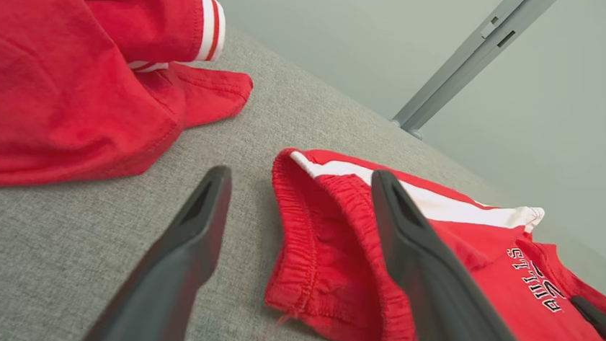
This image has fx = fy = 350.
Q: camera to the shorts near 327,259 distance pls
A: I'd say 17.2 cm.
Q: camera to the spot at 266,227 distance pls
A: I'd say 19.4 cm.
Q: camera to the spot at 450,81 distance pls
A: I'd say 65.0 cm.
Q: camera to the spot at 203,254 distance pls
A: I'd say 8.4 cm.
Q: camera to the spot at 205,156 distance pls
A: I'd say 20.1 cm.
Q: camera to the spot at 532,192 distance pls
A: I'd say 80.6 cm.
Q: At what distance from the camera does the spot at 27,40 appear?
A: Close to 12.4 cm.
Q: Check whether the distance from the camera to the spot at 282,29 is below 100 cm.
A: yep
